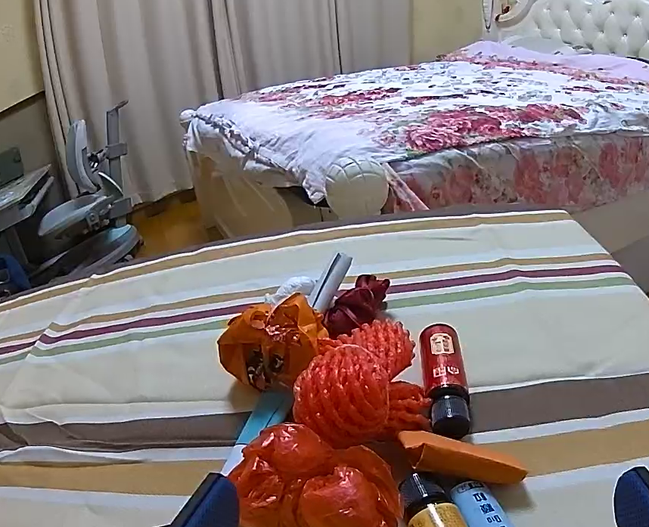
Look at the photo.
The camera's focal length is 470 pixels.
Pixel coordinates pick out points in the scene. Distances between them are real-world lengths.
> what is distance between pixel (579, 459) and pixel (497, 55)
Approximately 2.48m.
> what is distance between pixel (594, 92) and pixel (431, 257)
Approximately 1.24m.
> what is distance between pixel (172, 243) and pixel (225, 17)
Approximately 1.42m.
